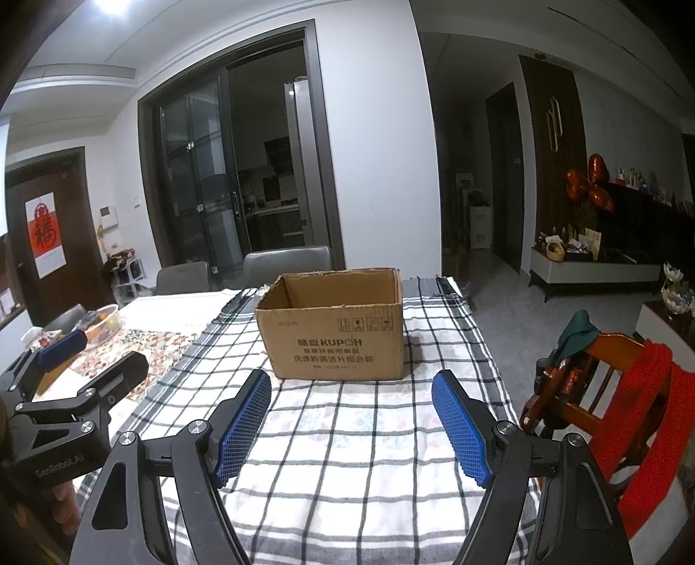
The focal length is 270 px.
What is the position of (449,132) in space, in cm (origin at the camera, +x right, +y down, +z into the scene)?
(132.5, -226.9, 295.3)

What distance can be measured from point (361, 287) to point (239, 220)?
1504 millimetres

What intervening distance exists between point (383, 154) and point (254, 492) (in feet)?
4.969

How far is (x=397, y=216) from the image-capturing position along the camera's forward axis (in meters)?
1.468

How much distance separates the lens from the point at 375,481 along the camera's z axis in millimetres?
274

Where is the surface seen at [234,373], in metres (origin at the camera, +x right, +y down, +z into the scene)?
(-0.238, 0.151, 0.495)

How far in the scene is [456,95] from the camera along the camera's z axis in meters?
2.581

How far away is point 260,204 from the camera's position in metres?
3.803

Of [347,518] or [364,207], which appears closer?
[347,518]

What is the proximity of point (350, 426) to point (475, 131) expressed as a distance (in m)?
3.804

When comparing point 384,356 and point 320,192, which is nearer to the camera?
point 384,356

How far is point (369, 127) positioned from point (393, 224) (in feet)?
1.910

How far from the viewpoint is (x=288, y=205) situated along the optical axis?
3.428 m

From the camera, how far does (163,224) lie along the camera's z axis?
1760mm

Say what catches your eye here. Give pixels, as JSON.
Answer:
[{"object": "wooden chair", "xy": [614, 348]}]

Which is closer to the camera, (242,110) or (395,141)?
(395,141)

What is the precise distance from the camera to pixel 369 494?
257 millimetres

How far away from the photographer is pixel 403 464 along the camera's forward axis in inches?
11.45
